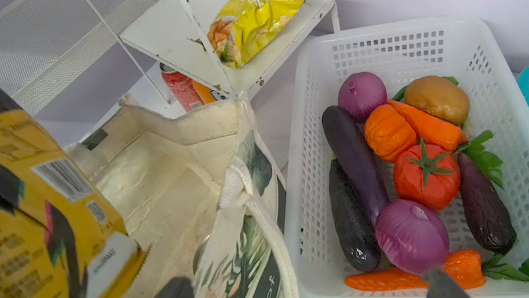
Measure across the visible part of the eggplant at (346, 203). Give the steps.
Actual size ~ 13.6 cm
Endpoints: (334, 159), (367, 272)
Apparent size = sqrt((367 - 334)**2 + (272 - 159)**2) = 118 px
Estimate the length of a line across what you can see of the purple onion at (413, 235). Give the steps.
Actual size ~ 6.4 cm
Endpoints: (386, 254), (439, 219)
Apparent size = sqrt((439 - 386)**2 + (254 - 219)**2) = 64 px
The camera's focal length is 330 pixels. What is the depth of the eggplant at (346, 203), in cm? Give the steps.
Distance = focal length * actual size / apparent size = 330 * 13.6 / 118 = 38.0 cm
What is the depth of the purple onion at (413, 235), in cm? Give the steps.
Distance = focal length * actual size / apparent size = 330 * 6.4 / 64 = 33.0 cm
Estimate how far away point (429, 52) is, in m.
0.492
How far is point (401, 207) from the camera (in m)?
0.344
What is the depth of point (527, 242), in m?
0.326
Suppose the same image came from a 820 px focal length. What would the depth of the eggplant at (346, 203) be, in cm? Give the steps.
Distance = focal length * actual size / apparent size = 820 * 13.6 / 118 = 94.5 cm
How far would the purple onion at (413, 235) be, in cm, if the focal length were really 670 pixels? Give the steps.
Distance = focal length * actual size / apparent size = 670 * 6.4 / 64 = 67.0 cm
